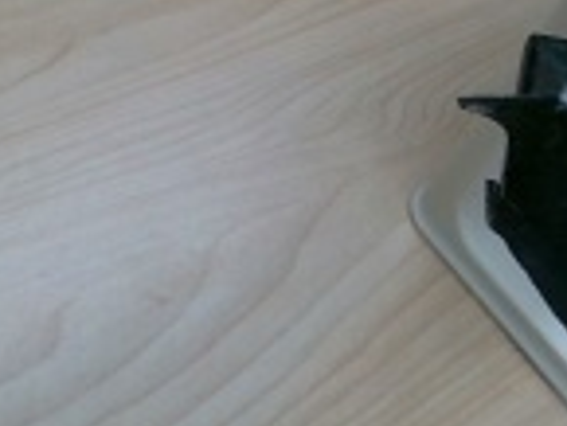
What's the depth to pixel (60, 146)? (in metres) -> approx. 0.280 metres
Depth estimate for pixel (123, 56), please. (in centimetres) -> approx. 31.2 centimetres
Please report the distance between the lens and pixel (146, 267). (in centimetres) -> approx. 26.4 centimetres
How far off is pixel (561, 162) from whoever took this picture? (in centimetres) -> approx. 9.9 centimetres
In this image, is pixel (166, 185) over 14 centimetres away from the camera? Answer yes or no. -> yes
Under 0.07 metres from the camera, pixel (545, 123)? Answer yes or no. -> no
